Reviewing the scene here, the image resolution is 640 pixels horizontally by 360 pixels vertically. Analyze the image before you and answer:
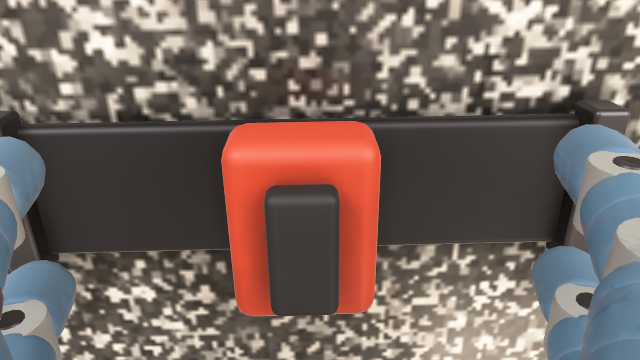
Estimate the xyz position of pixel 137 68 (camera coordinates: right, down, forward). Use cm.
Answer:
(-6.1, -3.7, 16.4)

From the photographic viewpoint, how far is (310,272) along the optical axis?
5.32 inches

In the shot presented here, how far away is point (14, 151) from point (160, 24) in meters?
0.064

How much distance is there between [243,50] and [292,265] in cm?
7.4

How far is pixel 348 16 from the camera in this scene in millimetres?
159

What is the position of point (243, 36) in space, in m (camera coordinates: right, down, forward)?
(-0.025, -0.047, 0.160)

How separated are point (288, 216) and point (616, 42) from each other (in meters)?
0.127

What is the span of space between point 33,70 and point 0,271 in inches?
4.02

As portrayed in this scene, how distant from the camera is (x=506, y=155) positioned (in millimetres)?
170

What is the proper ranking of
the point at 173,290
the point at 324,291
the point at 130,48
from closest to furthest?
the point at 324,291 → the point at 130,48 → the point at 173,290

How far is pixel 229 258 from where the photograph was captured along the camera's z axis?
0.645ft

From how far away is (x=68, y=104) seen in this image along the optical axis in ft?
0.551

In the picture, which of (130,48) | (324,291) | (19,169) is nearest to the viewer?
(19,169)

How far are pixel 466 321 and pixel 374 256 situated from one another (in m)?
0.090

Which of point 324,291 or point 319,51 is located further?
point 319,51

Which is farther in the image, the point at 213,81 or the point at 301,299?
the point at 213,81

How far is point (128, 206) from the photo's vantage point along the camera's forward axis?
17.4 cm

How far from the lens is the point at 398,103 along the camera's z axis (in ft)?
0.562

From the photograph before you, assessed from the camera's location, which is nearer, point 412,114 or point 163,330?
point 412,114

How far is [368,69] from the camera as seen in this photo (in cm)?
16.6

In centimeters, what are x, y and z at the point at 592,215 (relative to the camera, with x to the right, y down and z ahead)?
(5.3, 0.7, 9.5)

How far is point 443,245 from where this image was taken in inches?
7.76

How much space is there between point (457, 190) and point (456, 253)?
36 millimetres
